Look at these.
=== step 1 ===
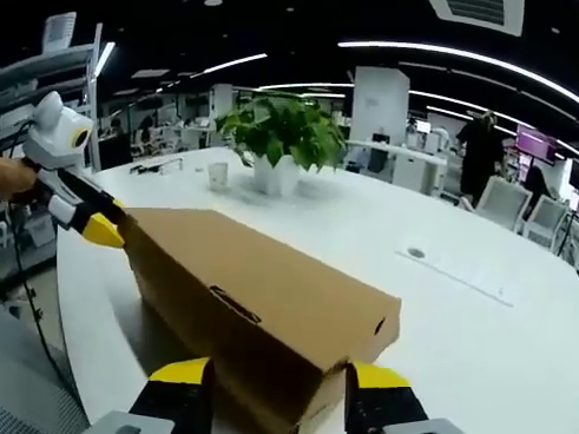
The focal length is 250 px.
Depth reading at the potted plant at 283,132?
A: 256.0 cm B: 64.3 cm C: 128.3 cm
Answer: B
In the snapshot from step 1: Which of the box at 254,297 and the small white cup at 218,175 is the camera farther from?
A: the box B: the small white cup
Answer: B
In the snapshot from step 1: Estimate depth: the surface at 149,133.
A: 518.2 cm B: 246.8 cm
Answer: A
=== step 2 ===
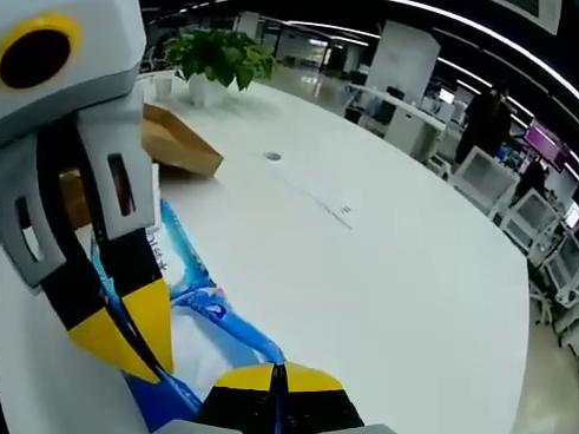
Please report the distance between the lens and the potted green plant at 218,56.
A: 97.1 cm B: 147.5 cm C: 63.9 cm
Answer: C
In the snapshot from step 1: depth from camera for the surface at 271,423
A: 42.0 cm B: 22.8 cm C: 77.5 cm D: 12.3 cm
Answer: D
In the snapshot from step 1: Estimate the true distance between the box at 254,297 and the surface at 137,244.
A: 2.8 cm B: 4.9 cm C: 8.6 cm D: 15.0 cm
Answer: D
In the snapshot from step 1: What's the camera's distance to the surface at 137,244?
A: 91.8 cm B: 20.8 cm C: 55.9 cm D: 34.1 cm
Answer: B
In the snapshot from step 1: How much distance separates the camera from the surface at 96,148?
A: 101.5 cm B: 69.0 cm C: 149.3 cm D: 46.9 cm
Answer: C
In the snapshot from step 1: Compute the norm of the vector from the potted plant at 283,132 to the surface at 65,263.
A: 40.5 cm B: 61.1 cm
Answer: B
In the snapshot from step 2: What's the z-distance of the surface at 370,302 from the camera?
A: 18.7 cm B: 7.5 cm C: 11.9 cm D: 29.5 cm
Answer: D
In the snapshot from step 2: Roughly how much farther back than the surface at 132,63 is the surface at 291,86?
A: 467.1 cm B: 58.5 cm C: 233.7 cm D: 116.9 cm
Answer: A
